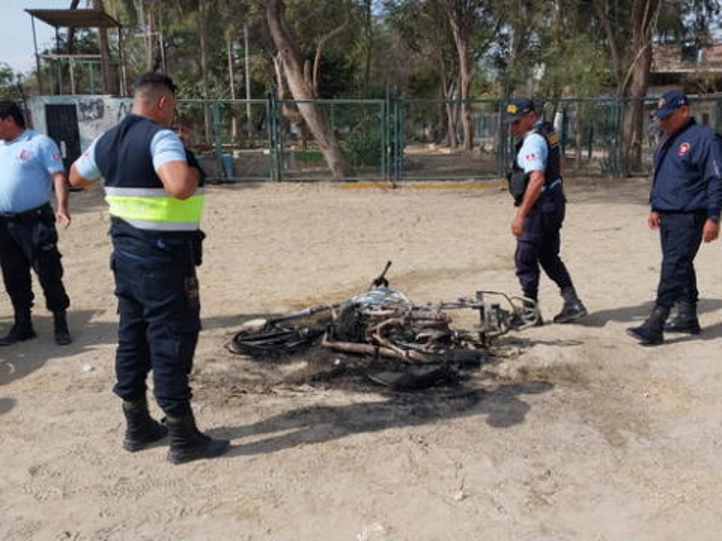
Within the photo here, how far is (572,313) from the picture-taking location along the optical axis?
561 cm

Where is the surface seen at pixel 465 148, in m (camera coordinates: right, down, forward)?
(4.71, -5.52, 31.34)

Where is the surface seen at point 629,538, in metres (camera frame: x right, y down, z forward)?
(1.09, 1.09, 2.79)

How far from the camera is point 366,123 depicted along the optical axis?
18.8 m

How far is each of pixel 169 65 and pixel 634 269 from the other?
4425 cm

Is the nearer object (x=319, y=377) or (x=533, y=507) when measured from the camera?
(x=533, y=507)

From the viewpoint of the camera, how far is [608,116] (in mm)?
17024

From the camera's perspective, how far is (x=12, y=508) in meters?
3.20

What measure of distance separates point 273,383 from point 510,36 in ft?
108

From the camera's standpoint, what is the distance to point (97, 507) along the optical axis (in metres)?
3.18

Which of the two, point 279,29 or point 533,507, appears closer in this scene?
point 533,507

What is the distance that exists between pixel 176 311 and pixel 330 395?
51.2 inches

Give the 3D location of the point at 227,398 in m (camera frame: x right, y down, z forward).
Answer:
(-0.80, 0.78, 4.32)

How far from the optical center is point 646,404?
4088 mm

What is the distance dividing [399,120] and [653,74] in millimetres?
27706

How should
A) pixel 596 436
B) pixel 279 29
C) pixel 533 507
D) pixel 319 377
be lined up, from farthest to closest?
1. pixel 279 29
2. pixel 319 377
3. pixel 596 436
4. pixel 533 507

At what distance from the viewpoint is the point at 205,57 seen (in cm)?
3113

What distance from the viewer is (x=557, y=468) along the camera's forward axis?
133 inches

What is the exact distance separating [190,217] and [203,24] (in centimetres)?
3029

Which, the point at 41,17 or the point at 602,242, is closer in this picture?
the point at 602,242

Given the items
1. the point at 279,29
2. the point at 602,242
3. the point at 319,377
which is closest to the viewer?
the point at 319,377

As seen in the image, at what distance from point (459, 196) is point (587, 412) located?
1104 cm

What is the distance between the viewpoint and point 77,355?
5.22 m
